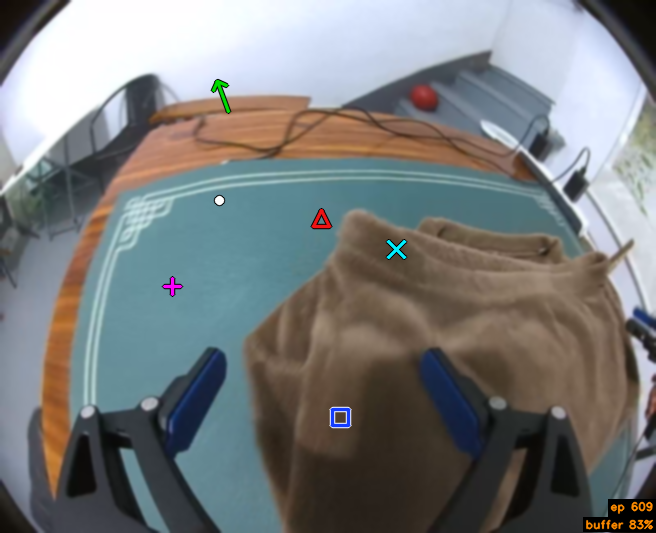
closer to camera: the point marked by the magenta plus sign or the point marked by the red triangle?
The point marked by the magenta plus sign.
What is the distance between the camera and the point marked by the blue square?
4.4in.
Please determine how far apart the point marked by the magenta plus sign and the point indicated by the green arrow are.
66.2in.
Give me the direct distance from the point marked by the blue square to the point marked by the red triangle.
7.1in.
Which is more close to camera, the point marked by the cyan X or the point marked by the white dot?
The point marked by the cyan X.
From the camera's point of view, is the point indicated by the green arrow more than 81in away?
No.
